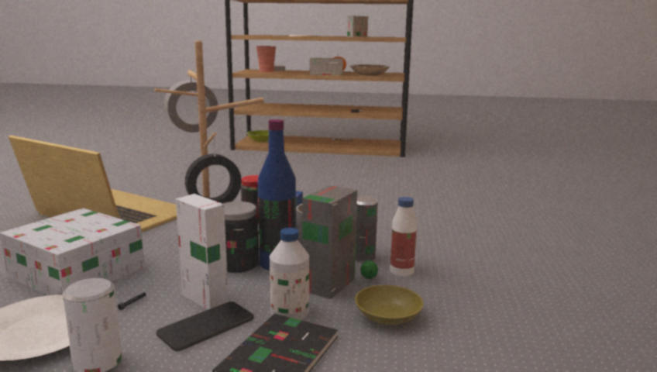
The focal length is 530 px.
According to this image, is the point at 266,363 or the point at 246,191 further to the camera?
the point at 246,191

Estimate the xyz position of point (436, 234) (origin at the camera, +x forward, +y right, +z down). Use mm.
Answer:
(1291, 261, 117)

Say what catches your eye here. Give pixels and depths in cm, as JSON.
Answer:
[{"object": "box", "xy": [330, 239], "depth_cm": 93.9}, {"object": "can", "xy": [92, 325], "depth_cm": 72.6}]

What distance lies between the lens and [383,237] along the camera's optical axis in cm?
126.7

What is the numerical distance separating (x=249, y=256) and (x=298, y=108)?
120.7 centimetres

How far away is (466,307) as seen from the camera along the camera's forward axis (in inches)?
37.44

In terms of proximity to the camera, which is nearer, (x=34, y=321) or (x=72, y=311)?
(x=72, y=311)

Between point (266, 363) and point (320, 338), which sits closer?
point (266, 363)

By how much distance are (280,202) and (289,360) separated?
0.352 m

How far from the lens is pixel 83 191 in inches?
48.37

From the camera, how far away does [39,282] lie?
97.5 cm

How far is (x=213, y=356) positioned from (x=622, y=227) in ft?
3.558

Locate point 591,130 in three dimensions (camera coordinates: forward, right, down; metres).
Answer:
(2.710, 1.335, -0.281)

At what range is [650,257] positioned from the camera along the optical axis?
117.4 centimetres

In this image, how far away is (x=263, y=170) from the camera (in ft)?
3.429

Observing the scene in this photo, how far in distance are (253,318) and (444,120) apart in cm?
226.8

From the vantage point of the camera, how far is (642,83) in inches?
155.87

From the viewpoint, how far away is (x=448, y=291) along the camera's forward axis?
1.007 meters
